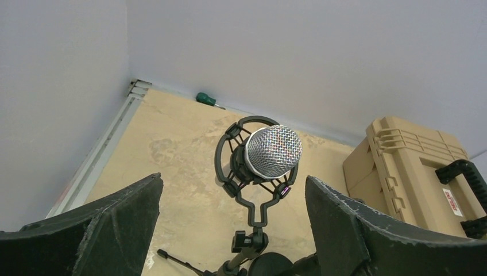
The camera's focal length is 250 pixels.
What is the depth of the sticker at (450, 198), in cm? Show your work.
True size ≈ 5.6 cm
Endpoints: (446, 189), (459, 215)
Size in pixels = √((459 - 446)² + (215 - 189)²) = 29 px
Distance from the camera = focal length · true size / size in pixels = 250 · 5.6 / 29 = 48.3 cm
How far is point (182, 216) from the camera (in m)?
0.517
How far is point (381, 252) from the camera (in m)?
0.066
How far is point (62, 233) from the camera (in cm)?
6.6
